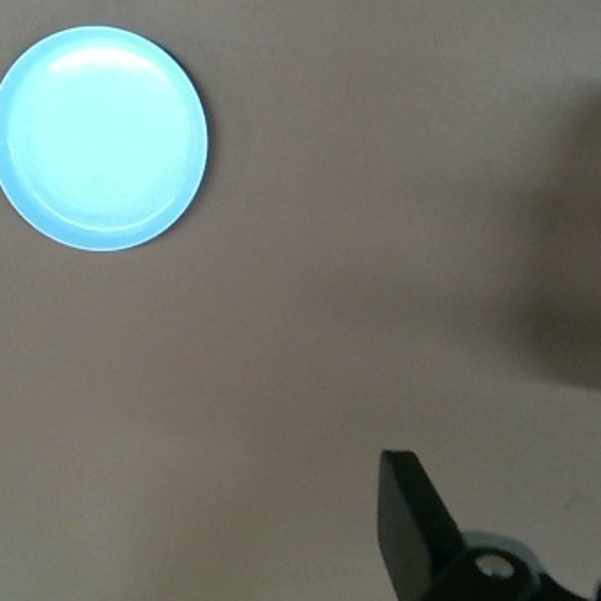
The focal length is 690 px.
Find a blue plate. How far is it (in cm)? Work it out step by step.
Position in the image: (99, 140)
Edge pixels: (98, 27), (98, 250)
Size in the image = 250 − 27 = 223 px
Real size ≈ 18.6 cm
Depth = focal length × real size / size in the image = 690 × 18.6 / 223 = 57.6 cm
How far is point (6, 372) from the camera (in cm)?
63.7
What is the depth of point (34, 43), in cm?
57.6
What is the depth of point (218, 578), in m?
0.657
